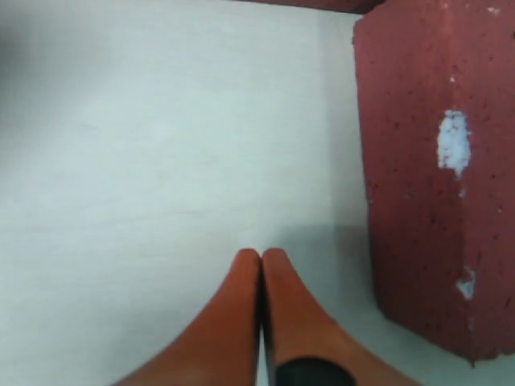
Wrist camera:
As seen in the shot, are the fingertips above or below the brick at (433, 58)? Below.
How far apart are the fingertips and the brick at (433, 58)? 3.3 in.
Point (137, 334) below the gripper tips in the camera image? Yes.
